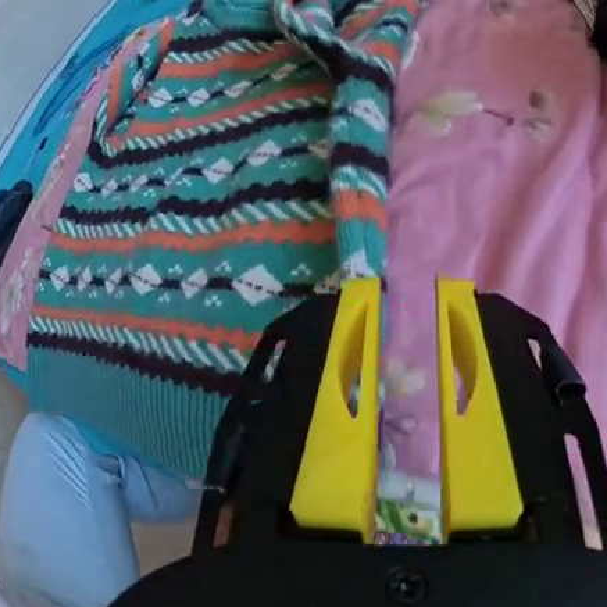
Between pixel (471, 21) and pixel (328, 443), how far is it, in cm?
Just about 45.4 cm.
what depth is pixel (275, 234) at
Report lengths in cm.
Depth: 34.9 cm.
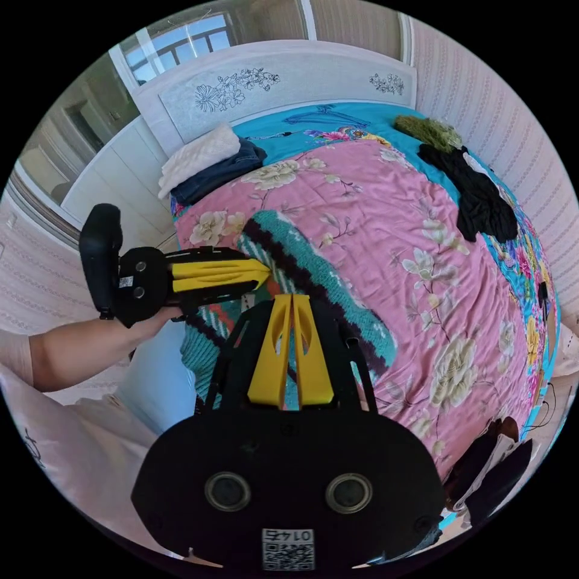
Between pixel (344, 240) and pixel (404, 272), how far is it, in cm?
Just about 15.3 cm.
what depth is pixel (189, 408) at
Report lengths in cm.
Depth: 34.5 cm.
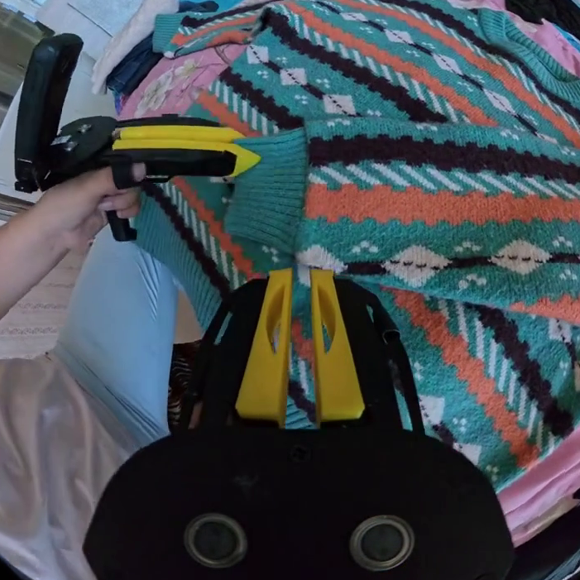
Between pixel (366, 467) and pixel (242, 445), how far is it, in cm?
Just about 3.0 cm.
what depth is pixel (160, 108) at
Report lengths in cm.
Depth: 30.3 cm.
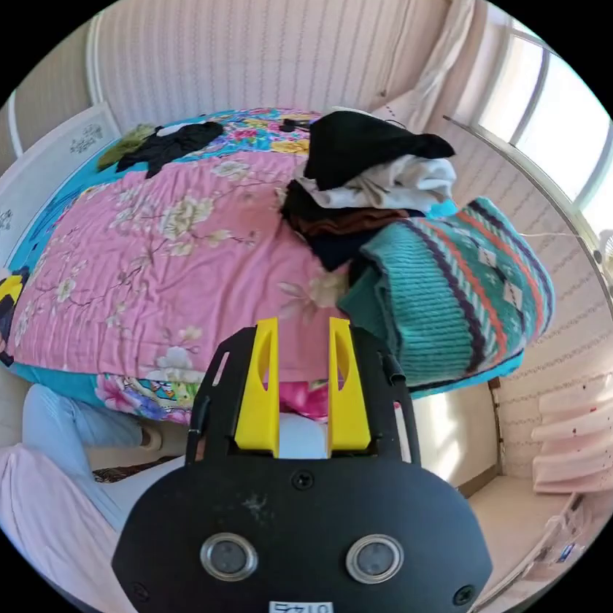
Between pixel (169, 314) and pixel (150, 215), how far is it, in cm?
Just about 39.1 cm.
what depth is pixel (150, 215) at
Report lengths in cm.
Depth: 49.2 cm.
